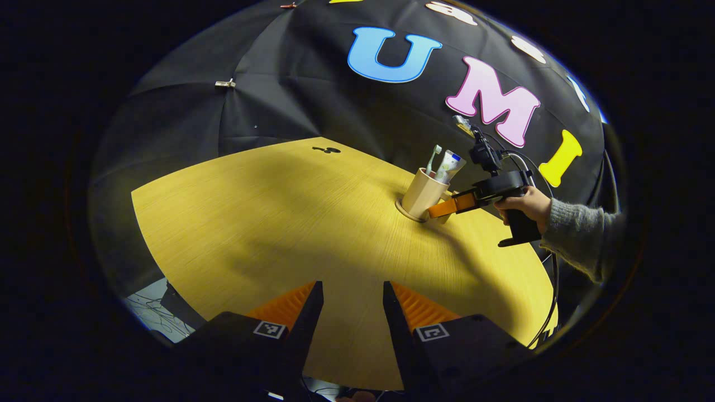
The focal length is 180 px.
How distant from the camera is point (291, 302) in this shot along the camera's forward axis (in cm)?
10.4

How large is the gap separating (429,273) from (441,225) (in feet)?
0.61

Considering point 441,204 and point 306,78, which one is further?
point 306,78

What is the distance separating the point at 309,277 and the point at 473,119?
69.4 cm

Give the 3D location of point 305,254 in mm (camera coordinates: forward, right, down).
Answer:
(215, -66, 71)

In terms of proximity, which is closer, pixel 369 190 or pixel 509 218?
pixel 509 218

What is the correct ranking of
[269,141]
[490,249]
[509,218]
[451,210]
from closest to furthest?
[509,218], [451,210], [490,249], [269,141]

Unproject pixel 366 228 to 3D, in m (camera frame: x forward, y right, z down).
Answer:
(0.303, 0.016, 0.045)

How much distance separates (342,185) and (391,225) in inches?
6.18

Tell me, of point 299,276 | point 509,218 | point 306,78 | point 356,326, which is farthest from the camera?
point 306,78

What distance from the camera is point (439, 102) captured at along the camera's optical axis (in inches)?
18.72

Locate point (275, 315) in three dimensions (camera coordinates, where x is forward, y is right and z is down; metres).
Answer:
(0.084, -0.051, 0.079)

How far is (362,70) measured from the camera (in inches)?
18.65

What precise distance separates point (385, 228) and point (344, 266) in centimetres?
13.0

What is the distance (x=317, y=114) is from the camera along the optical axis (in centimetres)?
64.8

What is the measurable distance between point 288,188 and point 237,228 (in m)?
0.14

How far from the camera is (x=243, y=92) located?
47.4cm

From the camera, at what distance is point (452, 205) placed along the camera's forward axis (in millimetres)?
314

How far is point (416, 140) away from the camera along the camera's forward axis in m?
0.60

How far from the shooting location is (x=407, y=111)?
0.54 metres

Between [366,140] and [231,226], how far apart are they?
2.026 feet

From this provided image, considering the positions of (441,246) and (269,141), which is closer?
(441,246)

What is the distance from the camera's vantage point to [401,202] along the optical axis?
16.76 inches
